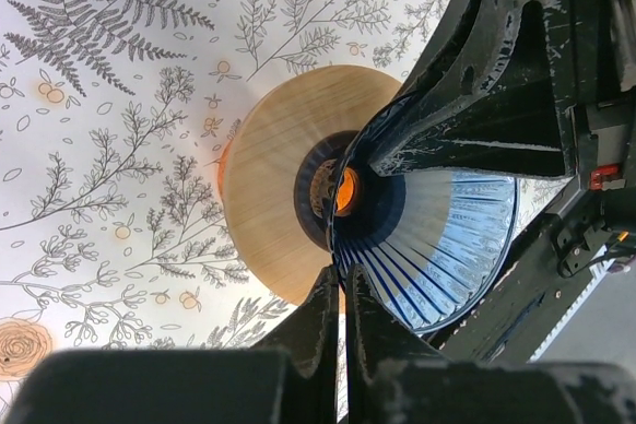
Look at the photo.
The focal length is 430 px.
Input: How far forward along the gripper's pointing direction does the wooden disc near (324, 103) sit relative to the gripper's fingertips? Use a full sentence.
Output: The forward offset of the wooden disc near (324, 103) from the gripper's fingertips along the gripper's pointing direction is 8.3 centimetres.
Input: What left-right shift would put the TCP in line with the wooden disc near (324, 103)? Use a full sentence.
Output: The lateral shift required before the jaws line up with the wooden disc near (324, 103) is 0.9 centimetres to the left.
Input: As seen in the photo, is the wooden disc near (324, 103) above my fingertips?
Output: Yes.
